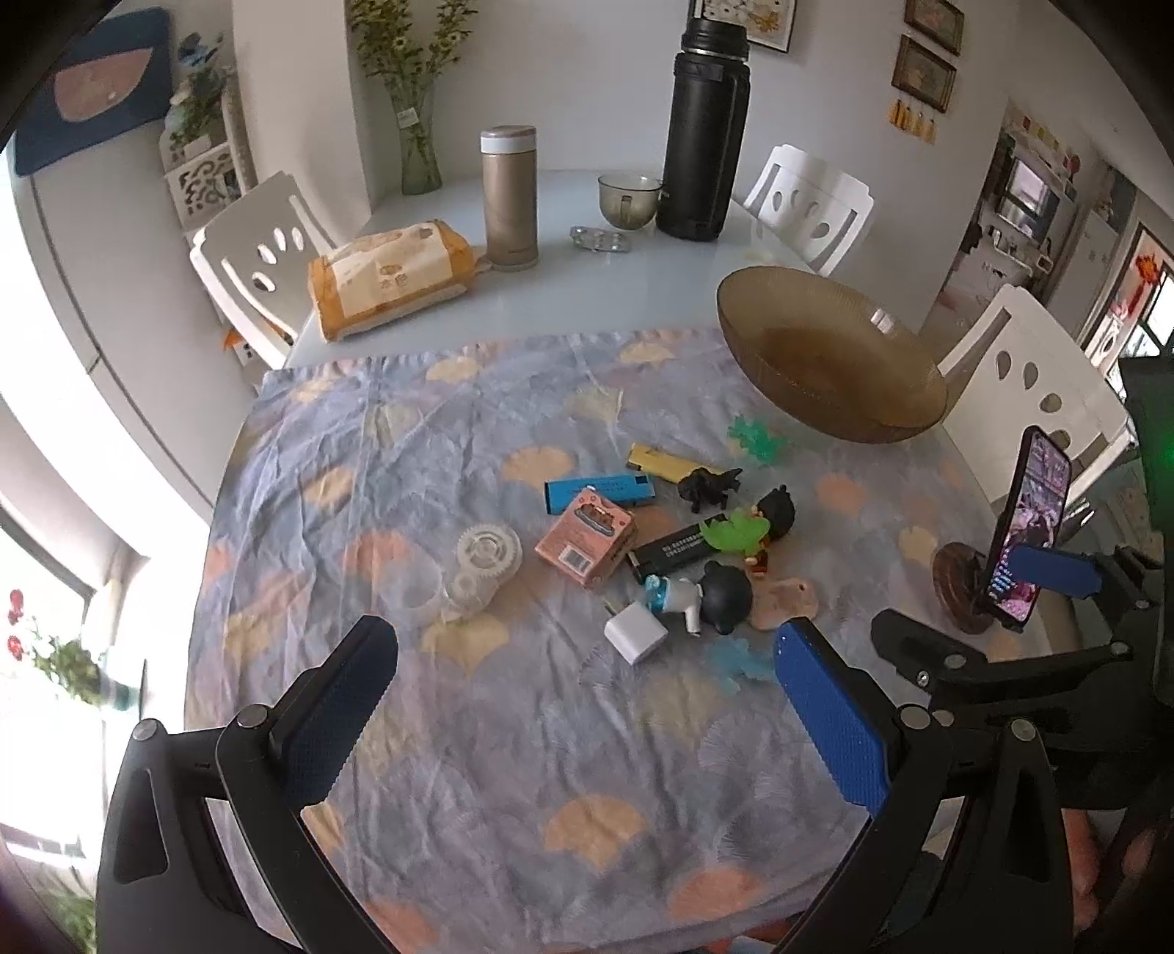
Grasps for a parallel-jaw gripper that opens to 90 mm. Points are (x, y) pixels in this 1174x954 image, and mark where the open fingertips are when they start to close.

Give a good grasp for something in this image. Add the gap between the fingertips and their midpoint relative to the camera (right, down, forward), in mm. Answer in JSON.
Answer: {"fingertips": [[600, 661], [662, 615]], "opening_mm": 50, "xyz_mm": [30, 91, 269]}

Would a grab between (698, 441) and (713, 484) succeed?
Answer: No

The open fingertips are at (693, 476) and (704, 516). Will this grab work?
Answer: Yes

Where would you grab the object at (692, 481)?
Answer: [[650, 493], [754, 492]]

